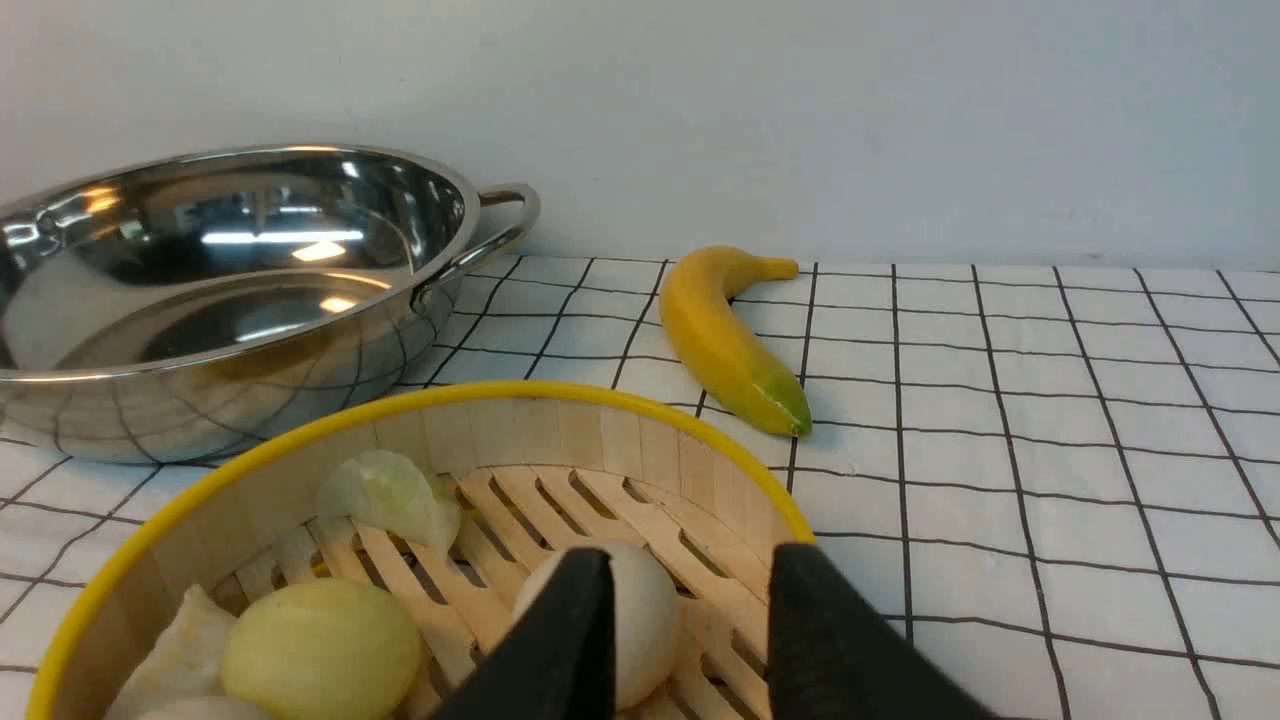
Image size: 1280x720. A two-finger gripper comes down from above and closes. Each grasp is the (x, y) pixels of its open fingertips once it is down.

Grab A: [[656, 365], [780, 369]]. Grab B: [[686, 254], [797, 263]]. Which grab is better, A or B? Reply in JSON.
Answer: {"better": "A", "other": "slips"}

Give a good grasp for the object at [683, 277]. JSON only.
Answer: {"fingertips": [[626, 334], [760, 320]]}

